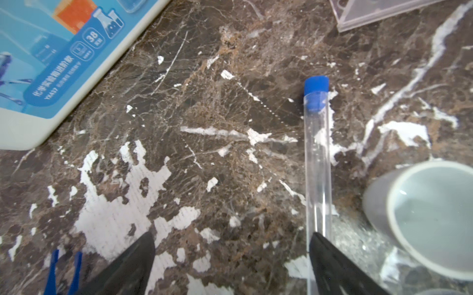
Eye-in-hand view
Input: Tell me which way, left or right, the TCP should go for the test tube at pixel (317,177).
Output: right
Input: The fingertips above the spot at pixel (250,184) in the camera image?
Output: No.
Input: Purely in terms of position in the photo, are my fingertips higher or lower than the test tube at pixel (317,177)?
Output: In the photo, the fingertips appear lower than the test tube at pixel (317,177).
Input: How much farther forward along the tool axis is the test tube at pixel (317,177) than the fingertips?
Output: I'd say 0.032 m.
